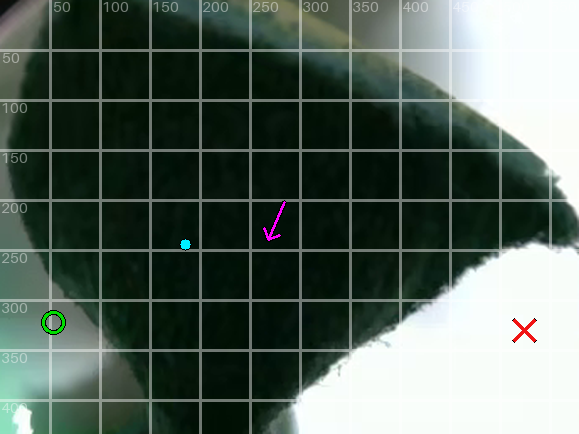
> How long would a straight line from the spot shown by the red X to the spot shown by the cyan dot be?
Around 9.7cm
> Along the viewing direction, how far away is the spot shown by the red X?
Around 13.7cm
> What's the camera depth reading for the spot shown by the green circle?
Around 10.5cm
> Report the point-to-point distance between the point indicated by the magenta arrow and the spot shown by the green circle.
Around 5.8cm
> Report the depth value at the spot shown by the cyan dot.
Around 7.2cm
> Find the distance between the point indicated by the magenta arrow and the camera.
Around 7.2cm
